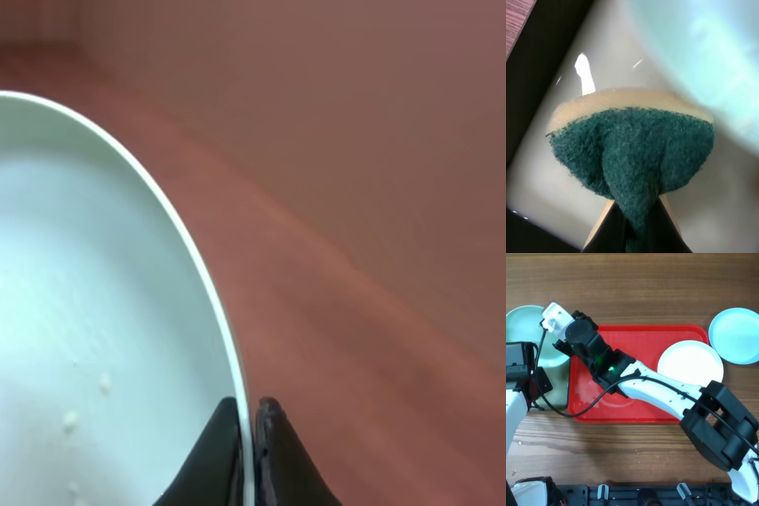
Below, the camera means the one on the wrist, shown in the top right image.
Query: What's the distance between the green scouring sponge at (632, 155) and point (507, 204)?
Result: 124 mm
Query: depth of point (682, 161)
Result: 78 mm
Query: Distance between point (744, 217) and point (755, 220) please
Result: 7 mm
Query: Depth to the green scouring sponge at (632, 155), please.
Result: 73 mm
